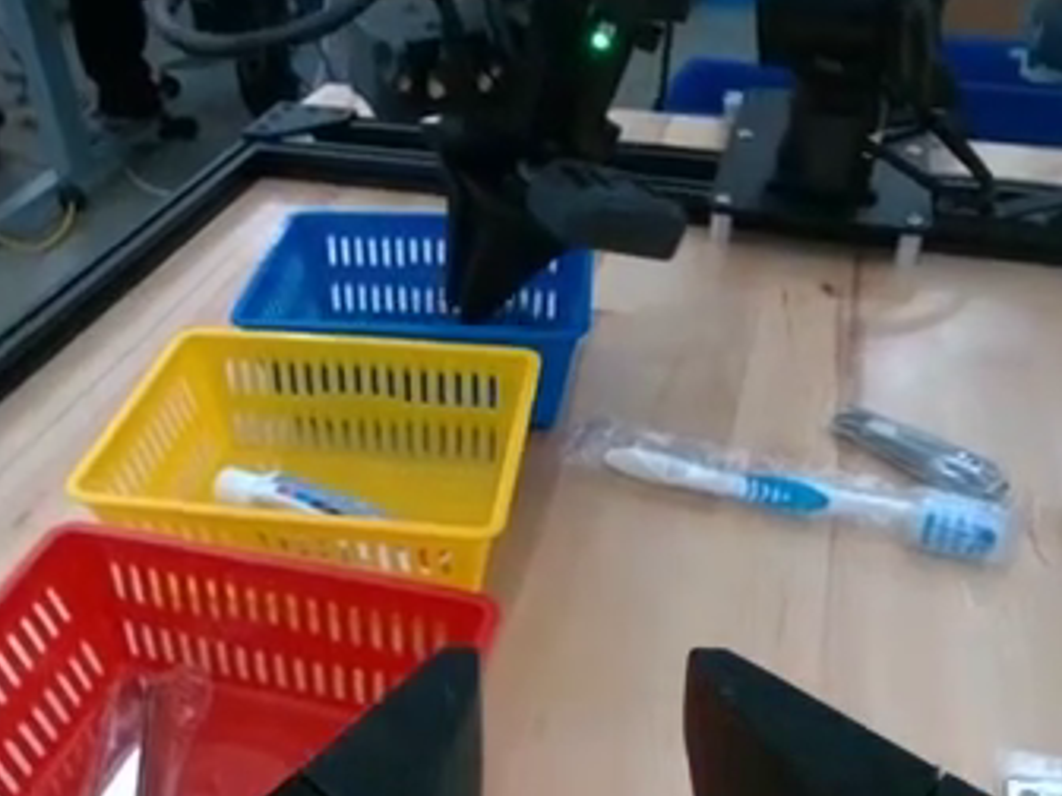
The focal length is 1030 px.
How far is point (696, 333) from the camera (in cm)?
52.8
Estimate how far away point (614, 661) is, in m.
0.360
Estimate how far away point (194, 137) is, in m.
2.951
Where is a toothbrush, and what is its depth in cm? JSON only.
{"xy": [952, 525], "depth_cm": 39.3}
